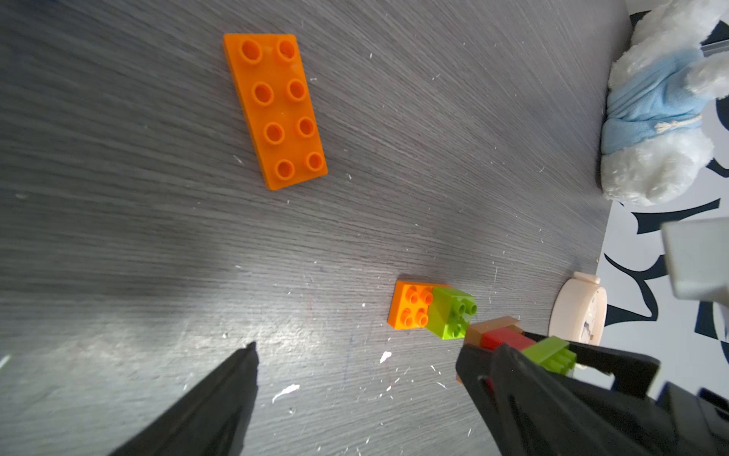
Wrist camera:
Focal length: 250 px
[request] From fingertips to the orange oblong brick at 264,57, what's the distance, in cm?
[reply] 12.8
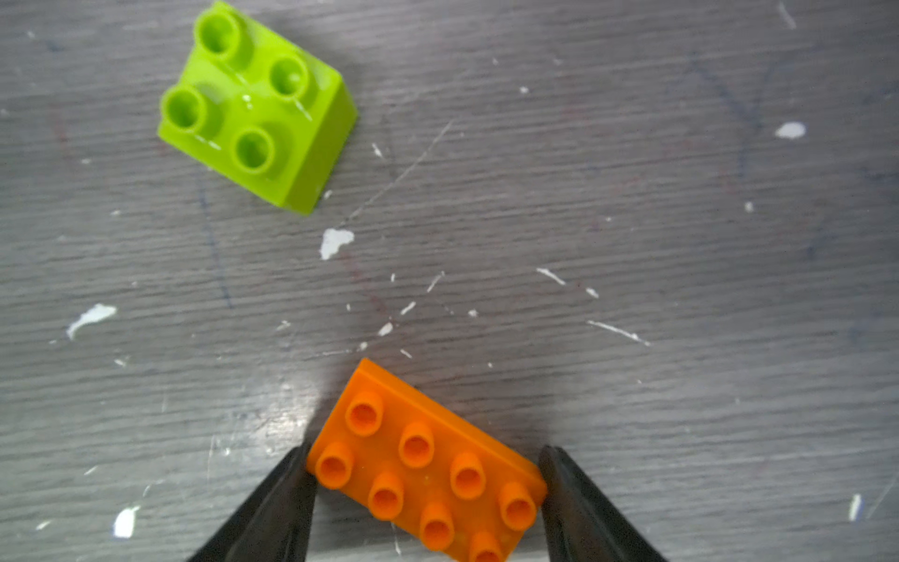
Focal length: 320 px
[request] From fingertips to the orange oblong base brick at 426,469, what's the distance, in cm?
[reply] 1.2
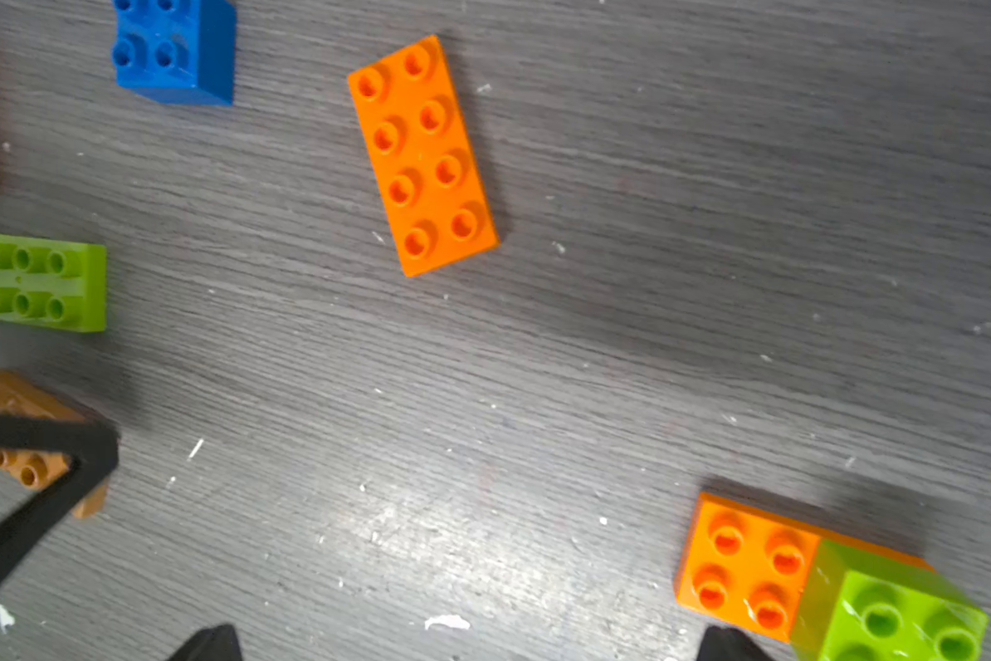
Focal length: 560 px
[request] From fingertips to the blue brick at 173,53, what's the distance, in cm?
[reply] 18.4
